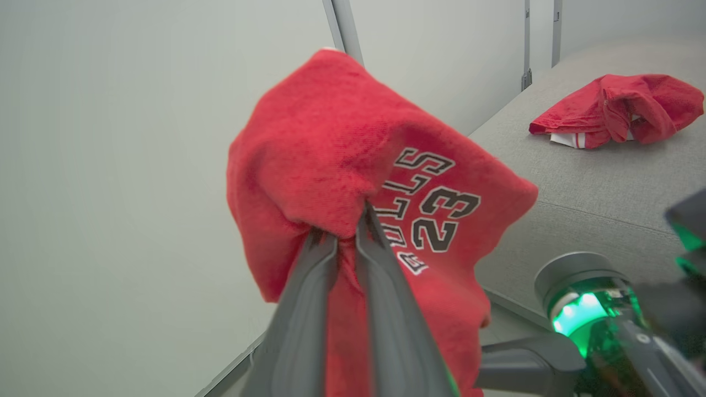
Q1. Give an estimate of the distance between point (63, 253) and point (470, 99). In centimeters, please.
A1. 124.2

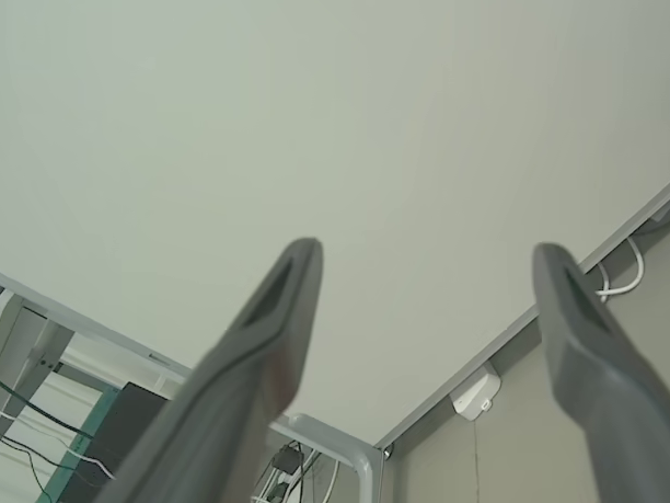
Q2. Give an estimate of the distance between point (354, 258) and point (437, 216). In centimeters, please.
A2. 14.2

